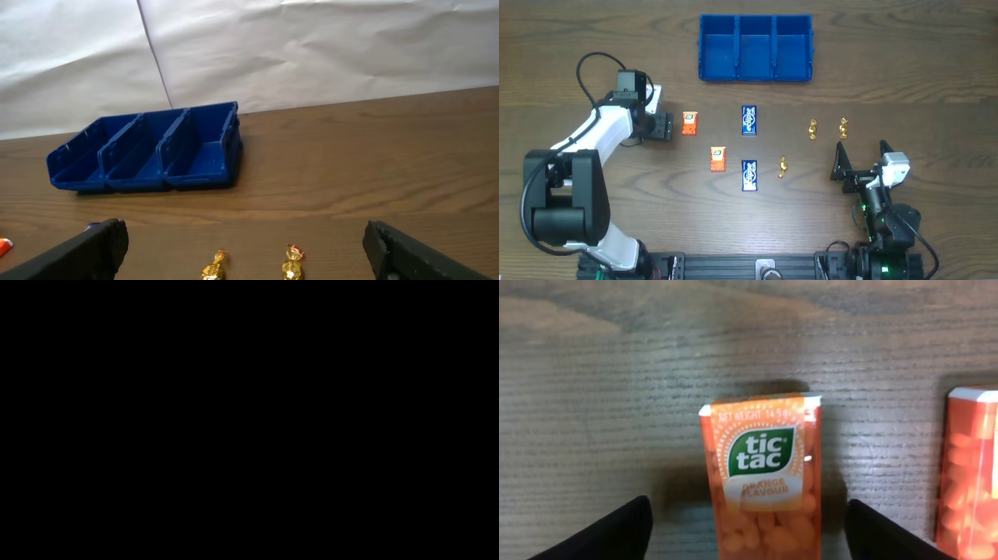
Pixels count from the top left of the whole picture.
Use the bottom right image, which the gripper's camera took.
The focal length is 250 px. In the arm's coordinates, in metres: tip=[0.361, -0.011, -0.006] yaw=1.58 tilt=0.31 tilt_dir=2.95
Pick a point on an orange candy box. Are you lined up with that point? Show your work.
Orange candy box: at (765, 475)
Where the gripper would land: (743, 513)
Error right in the picture: about 0.007 m
Error up in the picture: about 0.021 m
Picture right, in the arm's axes = (cos(yaw), sin(yaw)) = (cos(1.58), sin(1.58)) = (-0.009, 1.000)
Picture up, in the arm's axes = (-sin(yaw), cos(yaw)) = (-1.000, -0.009)
Move = error right * picture right + error up * picture up = 0.007 * (-0.009, 1.000) + 0.021 * (-1.000, -0.009) = (-0.021, 0.007) m
Goal = tip + move = (0.361, -0.011) + (-0.021, 0.007) = (0.340, -0.004) m
Distance to move = sqrt((-0.021)^2 + 0.007^2) = 0.022 m
Lined up (within 0.02 m)? 0.022 >= 0.02, so no
